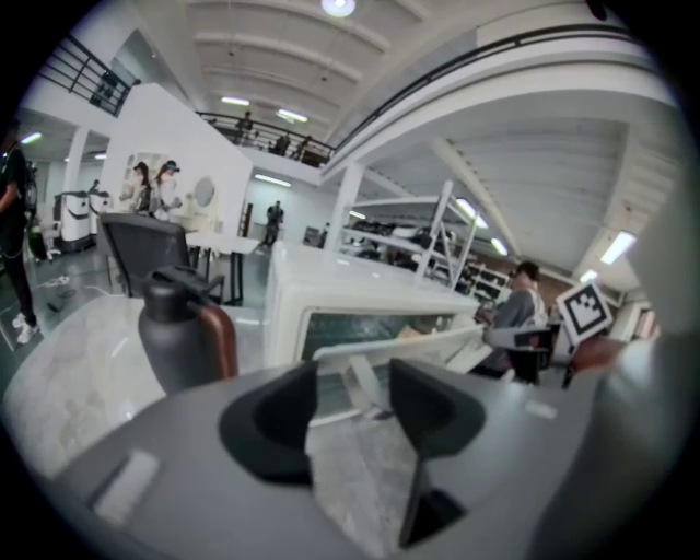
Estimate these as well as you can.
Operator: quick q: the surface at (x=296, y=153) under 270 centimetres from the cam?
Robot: No.
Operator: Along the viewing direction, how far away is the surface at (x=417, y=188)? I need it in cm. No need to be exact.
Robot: About 325 centimetres from the camera.
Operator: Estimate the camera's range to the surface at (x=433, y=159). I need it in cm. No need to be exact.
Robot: I'd say 200 centimetres.
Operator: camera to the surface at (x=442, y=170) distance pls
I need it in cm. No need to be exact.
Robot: Around 219 centimetres.
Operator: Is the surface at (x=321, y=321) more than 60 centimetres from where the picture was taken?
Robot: No.
